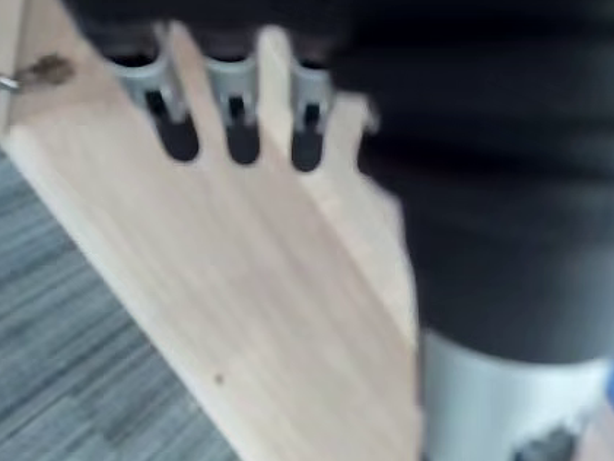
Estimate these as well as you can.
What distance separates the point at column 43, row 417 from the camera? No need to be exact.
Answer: The camera sees the point at column 43, row 417 at a depth of 51 cm.
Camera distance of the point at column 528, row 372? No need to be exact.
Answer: The estimated depth of the point at column 528, row 372 from the camera is 5 cm.
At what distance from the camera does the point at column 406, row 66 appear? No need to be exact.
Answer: In camera coordinates, the point at column 406, row 66 has a depth of 5 cm.
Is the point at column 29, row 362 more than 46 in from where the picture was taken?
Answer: No
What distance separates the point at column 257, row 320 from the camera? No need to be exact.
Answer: In camera coordinates, the point at column 257, row 320 has a depth of 64 cm.
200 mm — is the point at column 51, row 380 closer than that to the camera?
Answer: No
